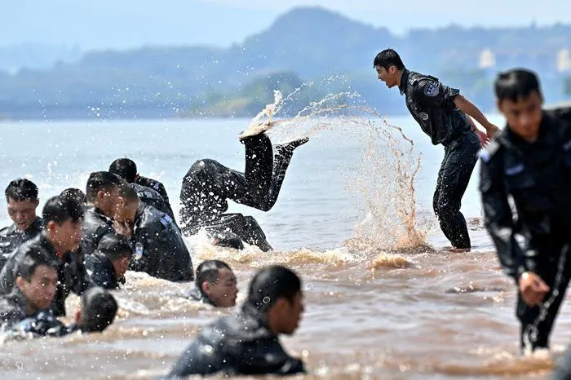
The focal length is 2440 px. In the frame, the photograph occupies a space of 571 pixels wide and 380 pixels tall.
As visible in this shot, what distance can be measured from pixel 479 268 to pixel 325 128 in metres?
6.76

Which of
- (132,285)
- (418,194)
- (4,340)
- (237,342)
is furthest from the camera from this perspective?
(418,194)

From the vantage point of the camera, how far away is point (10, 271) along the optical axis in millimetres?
16891

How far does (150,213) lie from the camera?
2059cm

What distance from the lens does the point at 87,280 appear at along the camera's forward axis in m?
17.3

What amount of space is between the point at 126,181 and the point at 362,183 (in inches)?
347

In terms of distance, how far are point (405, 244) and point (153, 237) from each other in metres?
7.20

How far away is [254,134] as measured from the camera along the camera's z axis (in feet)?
86.3

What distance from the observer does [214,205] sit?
26422 mm

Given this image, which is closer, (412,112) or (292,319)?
(292,319)

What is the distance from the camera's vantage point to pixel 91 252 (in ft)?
64.1

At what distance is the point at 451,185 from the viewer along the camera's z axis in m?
24.8

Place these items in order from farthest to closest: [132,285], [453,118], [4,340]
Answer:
[453,118]
[132,285]
[4,340]

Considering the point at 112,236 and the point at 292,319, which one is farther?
the point at 112,236

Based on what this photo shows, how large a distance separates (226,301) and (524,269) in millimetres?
6087

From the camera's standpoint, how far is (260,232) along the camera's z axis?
2677 centimetres

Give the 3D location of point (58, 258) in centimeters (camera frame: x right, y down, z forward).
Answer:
(-156, 47, 1678)

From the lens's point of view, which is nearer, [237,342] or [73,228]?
[237,342]

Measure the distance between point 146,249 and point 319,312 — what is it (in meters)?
2.39

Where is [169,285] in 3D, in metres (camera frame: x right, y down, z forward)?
(-0.98, 0.80, 20.50)

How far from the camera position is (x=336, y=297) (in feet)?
66.1

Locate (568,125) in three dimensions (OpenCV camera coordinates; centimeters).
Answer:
(142, -32, 1226)

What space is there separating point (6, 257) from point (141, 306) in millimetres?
1392
